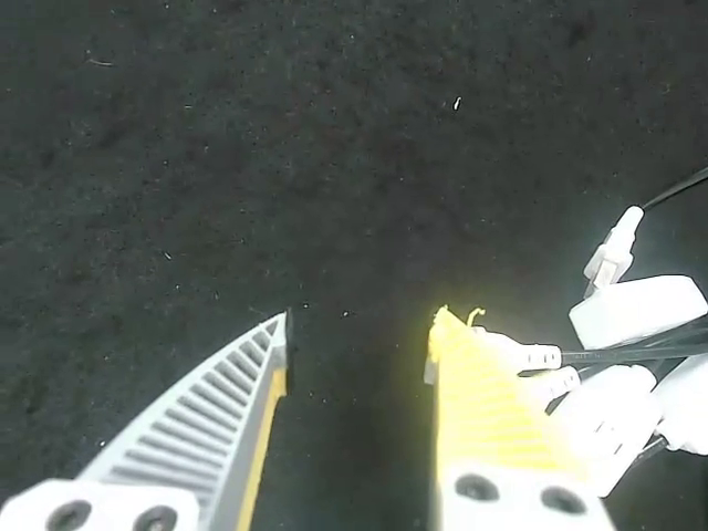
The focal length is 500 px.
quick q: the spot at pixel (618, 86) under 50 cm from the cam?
yes
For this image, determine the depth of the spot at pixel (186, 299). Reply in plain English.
The camera is 19.4 cm from the spot at pixel (186, 299).
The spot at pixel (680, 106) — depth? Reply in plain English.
26.4 cm or so.
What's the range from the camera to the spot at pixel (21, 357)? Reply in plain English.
Maybe 17.9 cm.
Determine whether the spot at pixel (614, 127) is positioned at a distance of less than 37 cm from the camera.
yes
